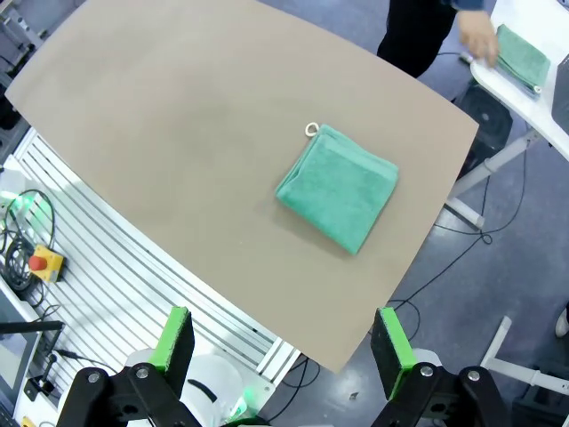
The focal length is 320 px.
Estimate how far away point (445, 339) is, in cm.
135.3
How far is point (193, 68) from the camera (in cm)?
64.3
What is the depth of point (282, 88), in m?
0.625
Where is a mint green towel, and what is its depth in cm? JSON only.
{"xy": [339, 186], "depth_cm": 55.5}
